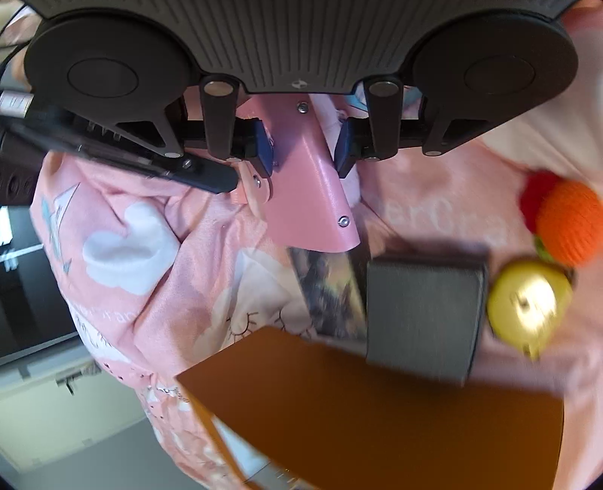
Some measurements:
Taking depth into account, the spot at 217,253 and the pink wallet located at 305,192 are 16.6 cm apart.
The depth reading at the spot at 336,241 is 15.4 cm.
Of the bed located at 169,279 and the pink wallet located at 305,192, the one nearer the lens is the pink wallet.
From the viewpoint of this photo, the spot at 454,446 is 10.5 cm away.
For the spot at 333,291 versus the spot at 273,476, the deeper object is the spot at 273,476.
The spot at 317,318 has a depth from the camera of 22.6 cm.
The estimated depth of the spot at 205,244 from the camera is 26.9 cm.
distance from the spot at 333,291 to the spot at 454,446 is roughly 14.2 cm
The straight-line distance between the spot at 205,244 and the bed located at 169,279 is 6.2 cm.
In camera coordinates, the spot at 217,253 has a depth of 28.5 cm.
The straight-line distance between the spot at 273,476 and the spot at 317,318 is 26.0 cm.
